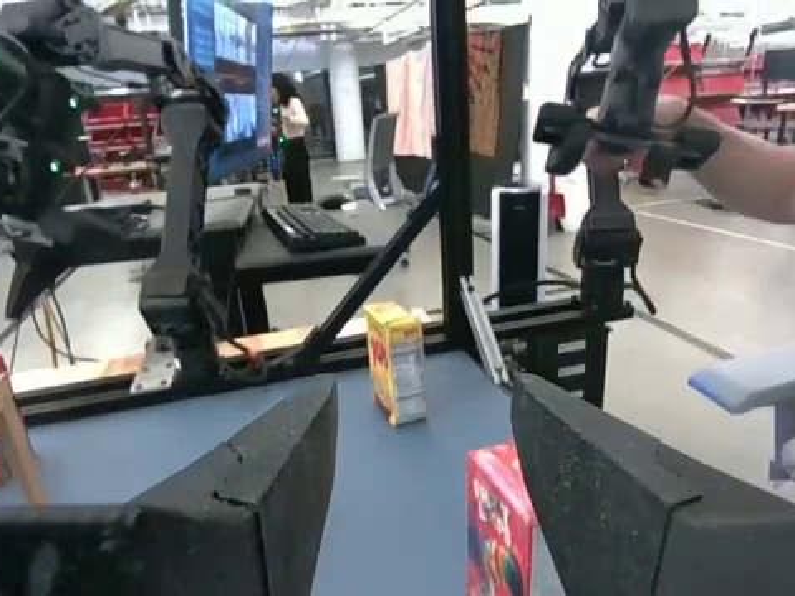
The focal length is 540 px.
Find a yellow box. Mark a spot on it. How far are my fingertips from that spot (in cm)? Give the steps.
Where the fingertips would meet: pixel (427, 396), depth: about 11.0 cm
Yellow box: pixel (393, 325), depth: about 55.5 cm
Ahead = object depth - fingertip depth = 55.5 - 11.0 = 44.5 cm
Right of the fingertips: about 0.6 cm
Down from the fingertips: about 0.4 cm
Distance = sqrt(ahead^2 + right^2 + down^2) = sqrt(44.5^2 + 0.6^2 + 0.4^2) = 44.5 cm
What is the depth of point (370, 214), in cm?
138.2
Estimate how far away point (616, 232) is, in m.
0.758
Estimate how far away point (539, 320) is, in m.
0.790
